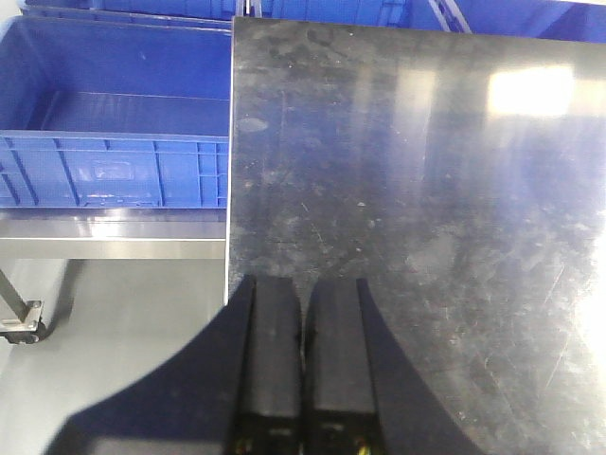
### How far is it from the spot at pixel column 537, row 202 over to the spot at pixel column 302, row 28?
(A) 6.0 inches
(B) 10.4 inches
(B) 10.4 inches

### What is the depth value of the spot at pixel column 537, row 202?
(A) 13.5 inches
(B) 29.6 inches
(A) 13.5 inches

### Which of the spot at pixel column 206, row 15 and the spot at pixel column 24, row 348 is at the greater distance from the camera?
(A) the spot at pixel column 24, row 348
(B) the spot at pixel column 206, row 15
(A) the spot at pixel column 24, row 348

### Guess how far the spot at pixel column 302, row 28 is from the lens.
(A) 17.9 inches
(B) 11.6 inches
(A) 17.9 inches

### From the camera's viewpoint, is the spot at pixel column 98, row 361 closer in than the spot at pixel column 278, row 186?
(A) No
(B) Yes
(A) No

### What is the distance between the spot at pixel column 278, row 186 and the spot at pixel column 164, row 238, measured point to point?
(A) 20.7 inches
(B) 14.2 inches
(A) 20.7 inches

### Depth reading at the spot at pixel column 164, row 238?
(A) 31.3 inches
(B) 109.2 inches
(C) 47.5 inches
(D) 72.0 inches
(A) 31.3 inches

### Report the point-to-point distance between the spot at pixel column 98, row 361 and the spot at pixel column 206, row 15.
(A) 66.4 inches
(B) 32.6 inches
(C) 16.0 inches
(B) 32.6 inches

